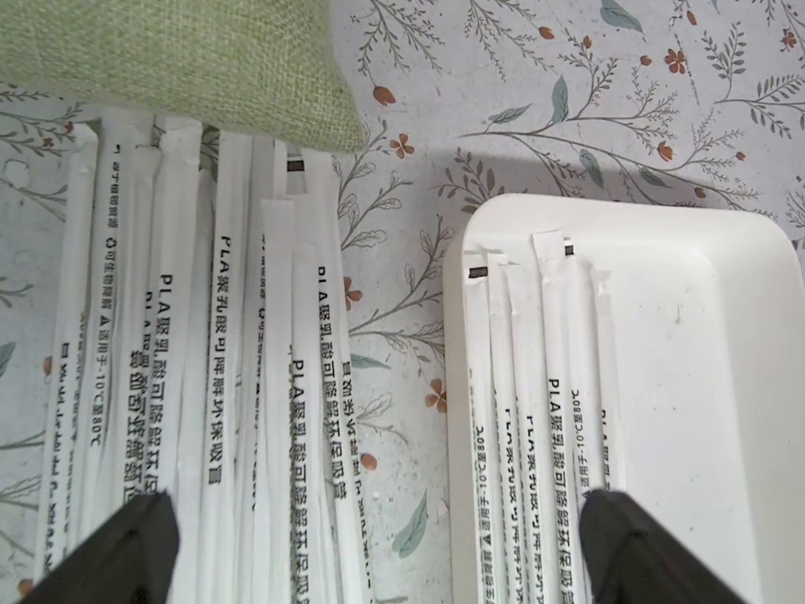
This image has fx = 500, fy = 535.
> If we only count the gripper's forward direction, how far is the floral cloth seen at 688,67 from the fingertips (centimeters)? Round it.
approx. 25 cm
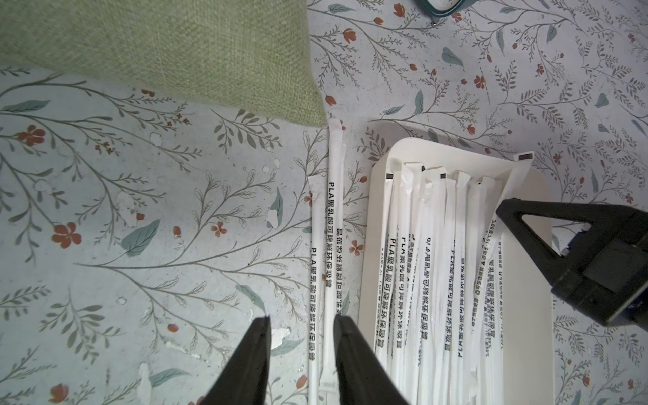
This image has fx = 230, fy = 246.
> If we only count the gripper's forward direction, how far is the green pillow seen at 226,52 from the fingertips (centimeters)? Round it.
approx. 8 cm
